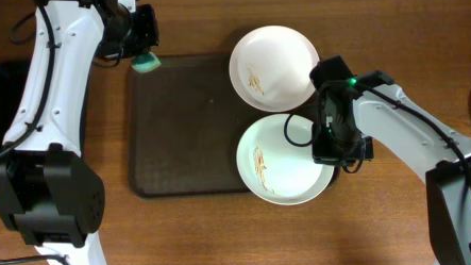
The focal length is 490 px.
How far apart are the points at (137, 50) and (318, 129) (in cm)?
32.6
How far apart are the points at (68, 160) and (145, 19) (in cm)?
32.8
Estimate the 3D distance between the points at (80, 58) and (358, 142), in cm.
43.7
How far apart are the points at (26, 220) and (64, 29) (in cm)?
20.9
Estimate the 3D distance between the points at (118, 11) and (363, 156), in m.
0.449
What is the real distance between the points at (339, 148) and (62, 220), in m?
0.442
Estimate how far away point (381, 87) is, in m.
0.634
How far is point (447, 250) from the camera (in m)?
0.492
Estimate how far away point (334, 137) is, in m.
0.773
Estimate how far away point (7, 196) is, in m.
0.486
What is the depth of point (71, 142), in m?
0.497
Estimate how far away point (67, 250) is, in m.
0.550
